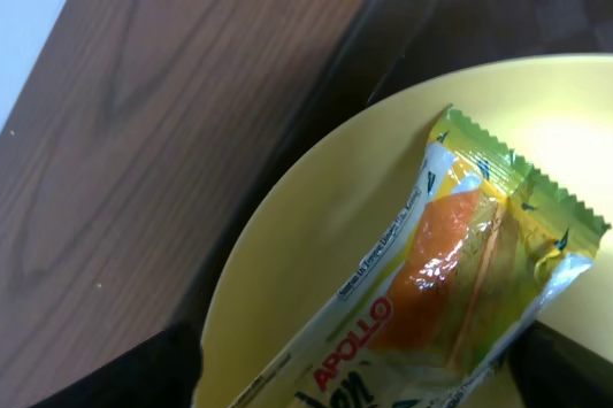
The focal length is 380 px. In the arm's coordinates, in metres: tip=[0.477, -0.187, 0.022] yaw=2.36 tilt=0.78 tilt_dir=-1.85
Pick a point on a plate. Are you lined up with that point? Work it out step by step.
Plate: at (606, 116)
Going straight down, the gripper lands at: (365, 335)
Error right in the picture ≈ 0.064 m
Error up in the picture ≈ 0.055 m
Picture right, in the arm's axes = (cos(yaw), sin(yaw)) = (cos(2.36), sin(2.36)) = (-0.710, 0.704)
Picture up, in the arm's axes = (-sin(yaw), cos(yaw)) = (-0.704, -0.710)
Move = error right × picture right + error up × picture up = 0.064 × (-0.710, 0.704) + 0.055 × (-0.704, -0.710) = (-0.084, 0.006) m
Target = tip + move = (0.477, -0.187) + (-0.084, 0.006) = (0.393, -0.181) m
Distance to move = √((-0.084)² + 0.006²) = 0.084 m
Lined up (within 0.02 m)? 0.084 ≥ 0.02, so no
